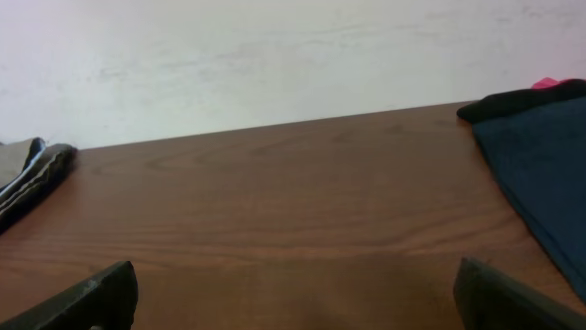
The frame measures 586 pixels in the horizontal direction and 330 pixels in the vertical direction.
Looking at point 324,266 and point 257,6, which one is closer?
point 324,266

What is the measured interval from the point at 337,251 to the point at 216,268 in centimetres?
12.5

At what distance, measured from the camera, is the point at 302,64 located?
1.772 ft

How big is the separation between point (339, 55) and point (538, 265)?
391mm

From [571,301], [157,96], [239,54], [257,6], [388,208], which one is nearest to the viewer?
[571,301]

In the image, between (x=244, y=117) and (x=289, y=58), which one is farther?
(x=244, y=117)

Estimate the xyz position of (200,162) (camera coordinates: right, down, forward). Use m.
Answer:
(-0.153, -0.004, 0.537)

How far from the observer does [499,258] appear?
0.281 meters

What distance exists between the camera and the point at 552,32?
1.620 ft

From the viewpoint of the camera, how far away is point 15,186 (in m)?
0.486

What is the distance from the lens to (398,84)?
0.548 m

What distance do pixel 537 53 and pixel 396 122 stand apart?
0.244 meters

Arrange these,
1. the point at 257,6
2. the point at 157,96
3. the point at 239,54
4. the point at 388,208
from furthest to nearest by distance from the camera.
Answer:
the point at 157,96 → the point at 239,54 → the point at 257,6 → the point at 388,208

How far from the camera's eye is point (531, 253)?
279 millimetres

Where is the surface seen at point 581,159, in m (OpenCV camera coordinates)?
(0.312, -0.006, 0.347)

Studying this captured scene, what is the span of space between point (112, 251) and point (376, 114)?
1.482 ft

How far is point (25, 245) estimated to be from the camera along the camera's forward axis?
0.425 metres

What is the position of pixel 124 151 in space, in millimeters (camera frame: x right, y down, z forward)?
(-331, -26, 635)

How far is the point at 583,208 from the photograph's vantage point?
0.298m

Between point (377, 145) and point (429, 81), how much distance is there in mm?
161

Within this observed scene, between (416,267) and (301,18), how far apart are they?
1.299 feet

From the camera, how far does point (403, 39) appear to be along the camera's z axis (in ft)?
1.671

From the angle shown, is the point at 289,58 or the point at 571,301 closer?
the point at 571,301
